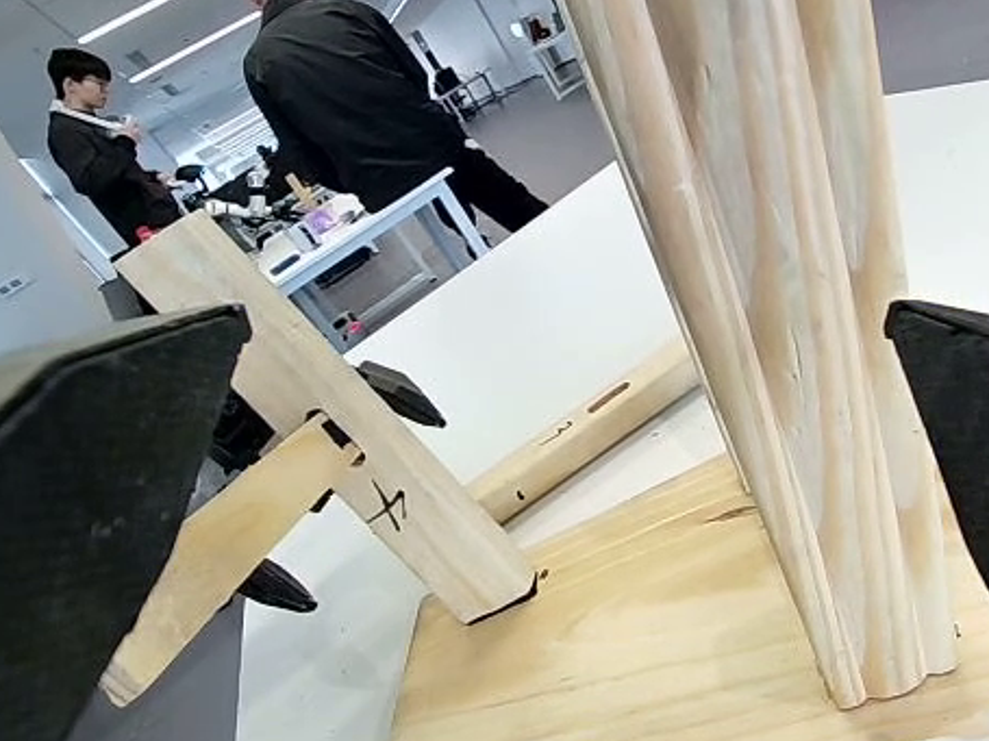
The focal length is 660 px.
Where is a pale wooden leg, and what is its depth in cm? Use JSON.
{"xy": [292, 377], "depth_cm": 26.6}
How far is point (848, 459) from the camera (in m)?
0.154
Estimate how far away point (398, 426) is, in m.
0.284
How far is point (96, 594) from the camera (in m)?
0.065
